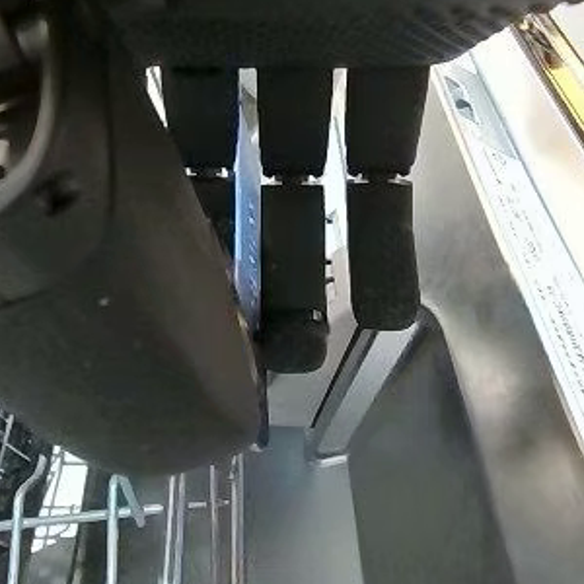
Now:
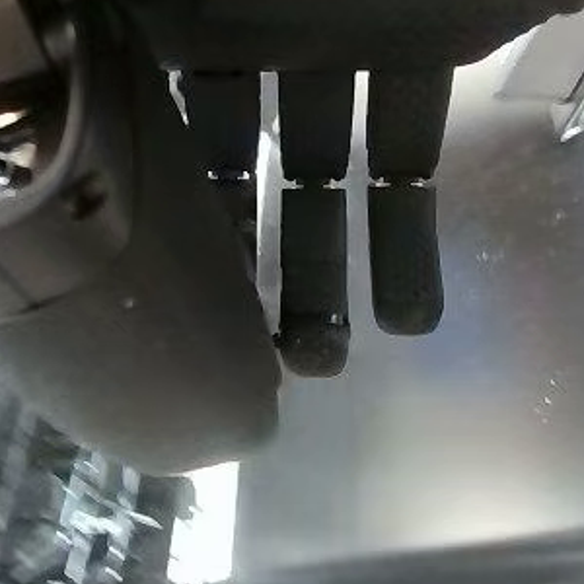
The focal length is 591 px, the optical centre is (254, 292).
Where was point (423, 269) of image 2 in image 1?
moved
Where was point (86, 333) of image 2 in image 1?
on the gripper
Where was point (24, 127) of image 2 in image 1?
on the gripper
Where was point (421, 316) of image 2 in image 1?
moved
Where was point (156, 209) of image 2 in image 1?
on the gripper
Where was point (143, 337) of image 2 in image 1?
on the gripper
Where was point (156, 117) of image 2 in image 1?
on the gripper
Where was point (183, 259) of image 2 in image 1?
on the gripper
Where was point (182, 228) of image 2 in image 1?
on the gripper
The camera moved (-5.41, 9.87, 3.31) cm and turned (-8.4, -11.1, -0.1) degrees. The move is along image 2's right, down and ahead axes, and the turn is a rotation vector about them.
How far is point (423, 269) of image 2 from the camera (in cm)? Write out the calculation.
In image 1: it moved, so can't triangulate
Depth by eye: about 13.3 cm
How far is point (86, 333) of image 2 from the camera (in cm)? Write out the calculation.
In image 1: it moves with the camera, so can't triangulate
Depth by eye: about 6.3 cm
